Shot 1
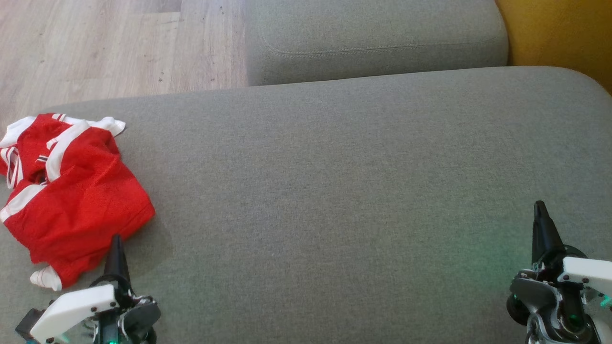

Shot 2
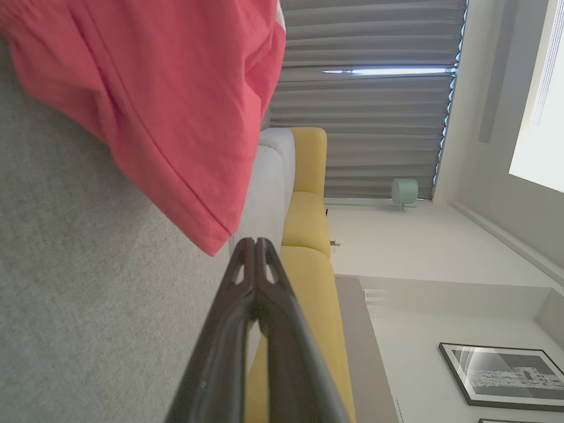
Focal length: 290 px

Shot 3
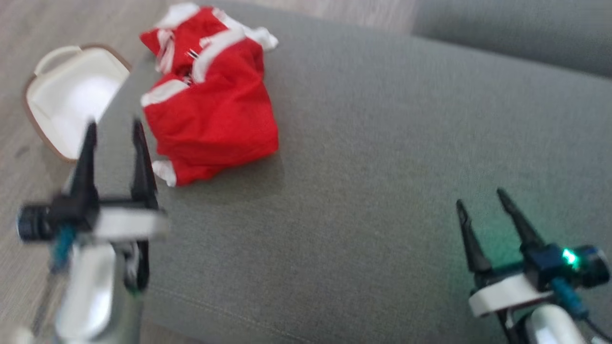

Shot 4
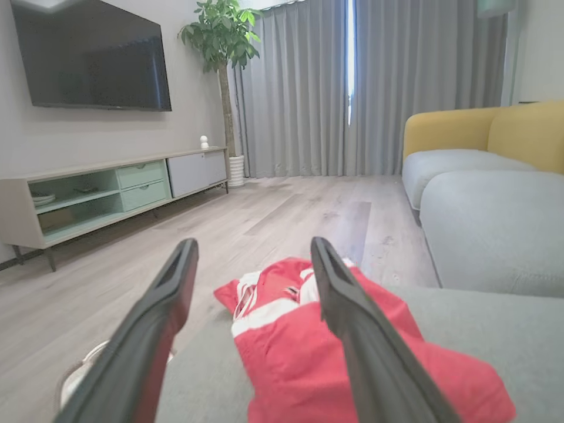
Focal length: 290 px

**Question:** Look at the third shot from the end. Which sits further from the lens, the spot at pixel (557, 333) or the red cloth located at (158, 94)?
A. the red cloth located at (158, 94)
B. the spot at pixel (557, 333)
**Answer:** B

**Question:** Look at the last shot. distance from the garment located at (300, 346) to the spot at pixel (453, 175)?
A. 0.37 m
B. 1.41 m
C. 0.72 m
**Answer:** B

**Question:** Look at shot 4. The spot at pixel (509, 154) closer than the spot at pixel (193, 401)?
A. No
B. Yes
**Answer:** A

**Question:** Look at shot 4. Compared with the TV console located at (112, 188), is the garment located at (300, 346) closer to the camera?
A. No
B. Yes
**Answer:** B

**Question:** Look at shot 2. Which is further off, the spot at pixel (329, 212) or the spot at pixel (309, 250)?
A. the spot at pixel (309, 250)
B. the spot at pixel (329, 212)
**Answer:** B

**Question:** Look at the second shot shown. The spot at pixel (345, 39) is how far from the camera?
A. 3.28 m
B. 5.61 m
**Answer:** A

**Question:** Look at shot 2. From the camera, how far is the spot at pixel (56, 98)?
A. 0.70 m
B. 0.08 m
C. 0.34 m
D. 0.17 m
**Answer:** B

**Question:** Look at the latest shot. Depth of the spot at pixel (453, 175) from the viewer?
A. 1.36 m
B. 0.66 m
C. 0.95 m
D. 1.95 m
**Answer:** A

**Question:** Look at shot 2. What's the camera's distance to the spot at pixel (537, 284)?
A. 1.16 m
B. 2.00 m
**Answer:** B

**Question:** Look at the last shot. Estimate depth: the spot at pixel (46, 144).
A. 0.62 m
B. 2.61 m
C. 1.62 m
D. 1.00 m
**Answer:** C

